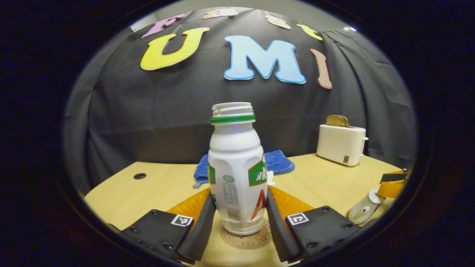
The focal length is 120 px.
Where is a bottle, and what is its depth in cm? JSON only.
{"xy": [236, 160], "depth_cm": 9.0}
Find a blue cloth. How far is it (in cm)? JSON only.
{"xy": [279, 163], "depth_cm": 41.3}
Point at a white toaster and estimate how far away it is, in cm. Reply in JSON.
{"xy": [335, 135], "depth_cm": 38.5}
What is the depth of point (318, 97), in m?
0.497
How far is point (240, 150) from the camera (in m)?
0.092
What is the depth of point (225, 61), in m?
0.410
